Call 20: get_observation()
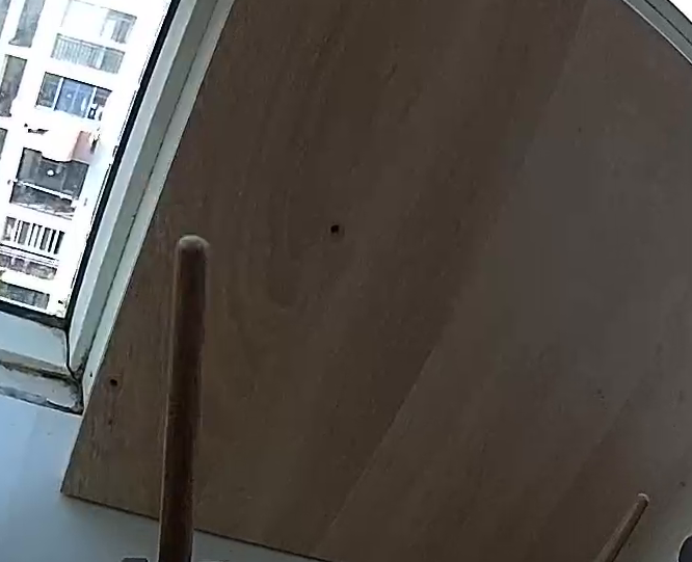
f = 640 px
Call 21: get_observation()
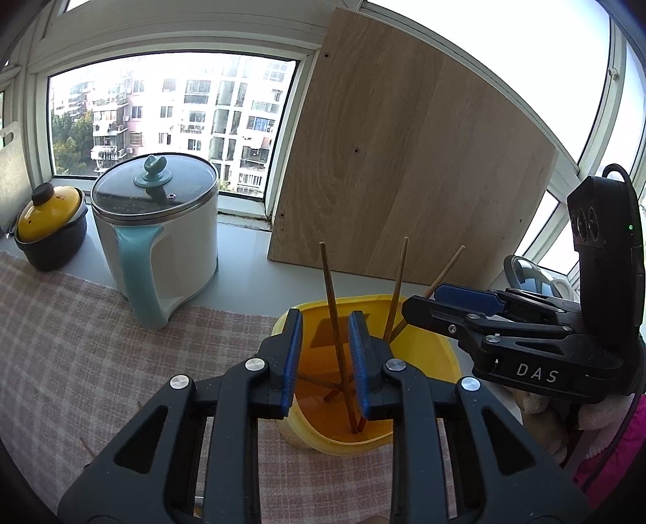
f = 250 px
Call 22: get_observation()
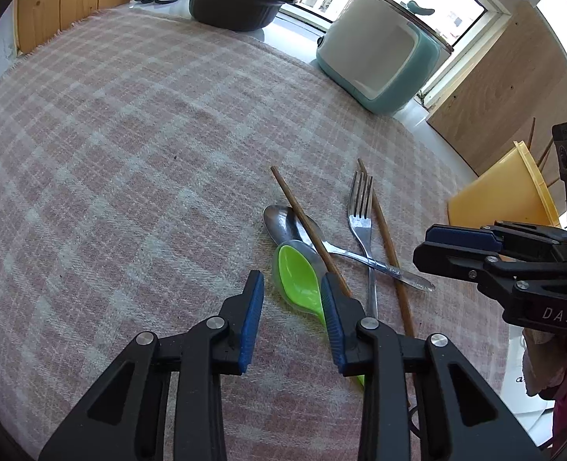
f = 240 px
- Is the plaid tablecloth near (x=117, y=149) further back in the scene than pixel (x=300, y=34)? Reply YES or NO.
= NO.
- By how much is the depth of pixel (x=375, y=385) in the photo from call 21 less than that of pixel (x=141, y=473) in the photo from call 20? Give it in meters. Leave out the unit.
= 0.280
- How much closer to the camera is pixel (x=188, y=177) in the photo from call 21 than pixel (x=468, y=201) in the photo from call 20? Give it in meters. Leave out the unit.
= 0.095
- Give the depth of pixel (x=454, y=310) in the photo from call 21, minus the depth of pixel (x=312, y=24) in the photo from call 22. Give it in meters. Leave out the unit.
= -0.240
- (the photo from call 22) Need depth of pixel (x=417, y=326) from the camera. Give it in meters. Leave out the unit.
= 0.170
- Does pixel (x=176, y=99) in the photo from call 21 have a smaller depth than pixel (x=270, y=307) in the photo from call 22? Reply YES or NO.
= NO.
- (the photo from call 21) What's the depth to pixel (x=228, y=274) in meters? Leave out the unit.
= 0.360
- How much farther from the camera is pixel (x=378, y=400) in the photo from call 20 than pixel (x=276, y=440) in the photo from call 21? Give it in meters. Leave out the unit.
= 0.171
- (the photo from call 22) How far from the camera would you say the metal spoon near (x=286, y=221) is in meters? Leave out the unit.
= 0.149
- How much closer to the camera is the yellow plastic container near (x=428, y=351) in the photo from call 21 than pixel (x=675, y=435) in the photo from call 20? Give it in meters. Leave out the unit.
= 0.257
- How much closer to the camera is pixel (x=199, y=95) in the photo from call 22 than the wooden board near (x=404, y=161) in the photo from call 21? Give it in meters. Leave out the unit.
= 0.162
